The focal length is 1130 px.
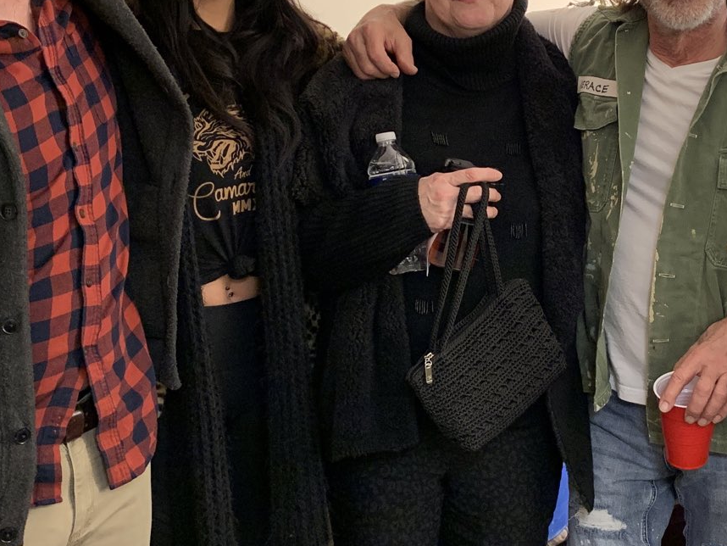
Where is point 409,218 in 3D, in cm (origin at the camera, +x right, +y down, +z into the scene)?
(7, -8, 158)

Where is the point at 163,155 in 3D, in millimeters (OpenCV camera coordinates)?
(-264, -156, 1580)

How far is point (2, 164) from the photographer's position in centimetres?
135

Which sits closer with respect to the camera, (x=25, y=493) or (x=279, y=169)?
(x=25, y=493)

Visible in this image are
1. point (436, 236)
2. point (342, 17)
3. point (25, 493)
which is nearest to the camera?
point (25, 493)

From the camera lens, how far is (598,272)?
1.71m

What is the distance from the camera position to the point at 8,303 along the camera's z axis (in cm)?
135

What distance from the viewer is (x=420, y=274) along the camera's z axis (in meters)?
1.67

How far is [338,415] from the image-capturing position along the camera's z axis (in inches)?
65.8

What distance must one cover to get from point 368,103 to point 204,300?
15.0 inches

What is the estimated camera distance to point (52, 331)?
1.44 meters

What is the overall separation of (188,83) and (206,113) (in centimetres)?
5

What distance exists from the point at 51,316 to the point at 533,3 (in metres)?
1.80

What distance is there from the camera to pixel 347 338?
168 cm

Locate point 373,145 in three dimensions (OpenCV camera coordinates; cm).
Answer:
(2, -19, 169)

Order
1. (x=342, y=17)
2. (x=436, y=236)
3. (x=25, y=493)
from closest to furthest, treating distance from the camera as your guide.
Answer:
(x=25, y=493), (x=436, y=236), (x=342, y=17)

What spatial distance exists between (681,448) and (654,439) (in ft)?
0.33

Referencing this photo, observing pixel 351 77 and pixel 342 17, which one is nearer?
pixel 351 77

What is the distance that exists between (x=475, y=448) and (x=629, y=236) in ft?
1.28

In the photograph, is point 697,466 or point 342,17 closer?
point 697,466

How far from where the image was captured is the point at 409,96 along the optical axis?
5.60 feet

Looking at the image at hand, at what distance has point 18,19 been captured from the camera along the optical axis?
1436mm

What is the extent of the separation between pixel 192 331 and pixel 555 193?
571mm
